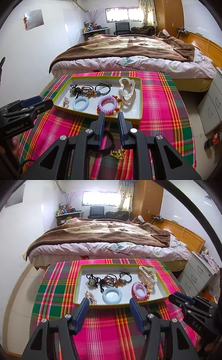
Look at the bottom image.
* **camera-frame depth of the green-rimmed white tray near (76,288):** 222 mm.
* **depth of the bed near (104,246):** 607 mm.
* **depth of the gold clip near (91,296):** 222 mm.
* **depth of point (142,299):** 227 mm.
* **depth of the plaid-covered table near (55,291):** 225 mm.
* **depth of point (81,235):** 719 mm.
